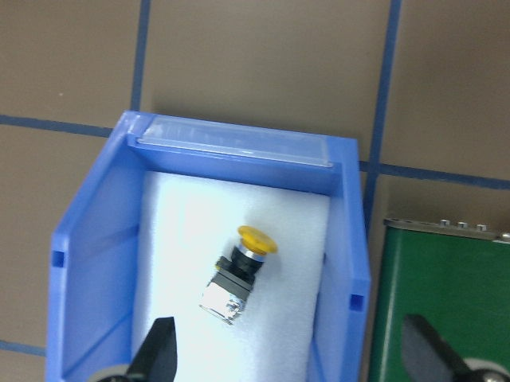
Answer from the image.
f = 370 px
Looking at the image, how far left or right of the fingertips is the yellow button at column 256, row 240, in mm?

Left: 14 millimetres.

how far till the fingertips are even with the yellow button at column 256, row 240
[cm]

14.2 centimetres.

